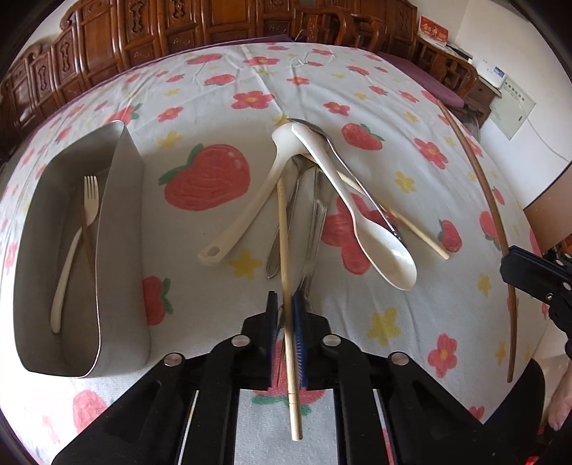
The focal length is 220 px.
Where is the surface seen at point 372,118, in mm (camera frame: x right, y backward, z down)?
(114, -240, -165)

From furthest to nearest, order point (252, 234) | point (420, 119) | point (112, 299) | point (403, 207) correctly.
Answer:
1. point (420, 119)
2. point (403, 207)
3. point (252, 234)
4. point (112, 299)

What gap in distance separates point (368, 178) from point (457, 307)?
14.4 centimetres

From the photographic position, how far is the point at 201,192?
16.8 centimetres

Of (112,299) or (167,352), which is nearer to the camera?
(112,299)

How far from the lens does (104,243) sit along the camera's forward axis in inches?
3.64

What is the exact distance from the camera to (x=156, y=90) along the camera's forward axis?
0.256 m

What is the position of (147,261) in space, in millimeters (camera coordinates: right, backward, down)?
(-103, -141, 13)

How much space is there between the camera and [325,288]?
0.143 metres

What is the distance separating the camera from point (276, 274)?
5.71 inches

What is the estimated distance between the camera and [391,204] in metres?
0.178

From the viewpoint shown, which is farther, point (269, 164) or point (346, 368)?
point (269, 164)

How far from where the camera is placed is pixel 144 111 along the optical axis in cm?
22.7

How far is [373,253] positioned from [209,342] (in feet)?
0.419

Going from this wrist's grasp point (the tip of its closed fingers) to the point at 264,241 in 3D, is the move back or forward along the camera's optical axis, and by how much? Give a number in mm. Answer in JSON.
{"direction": "forward", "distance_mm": 24}

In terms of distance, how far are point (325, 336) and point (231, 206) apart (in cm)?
12.1

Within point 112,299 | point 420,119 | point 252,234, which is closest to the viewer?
point 112,299

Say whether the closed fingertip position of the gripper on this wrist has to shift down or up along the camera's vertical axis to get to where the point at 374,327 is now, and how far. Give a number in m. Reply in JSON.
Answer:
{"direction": "down", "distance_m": 0.022}

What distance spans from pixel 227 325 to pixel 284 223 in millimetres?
79

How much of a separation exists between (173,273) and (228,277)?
0.041 metres

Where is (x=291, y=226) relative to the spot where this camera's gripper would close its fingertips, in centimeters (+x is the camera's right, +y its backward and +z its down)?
(0.4, -3.0, -4.7)

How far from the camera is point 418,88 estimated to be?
347 mm

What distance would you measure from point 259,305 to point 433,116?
42.4 centimetres

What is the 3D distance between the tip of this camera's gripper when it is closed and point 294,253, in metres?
0.036

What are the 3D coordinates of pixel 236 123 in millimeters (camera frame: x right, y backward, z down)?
(-54, -211, -131)

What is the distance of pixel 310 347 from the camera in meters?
0.079
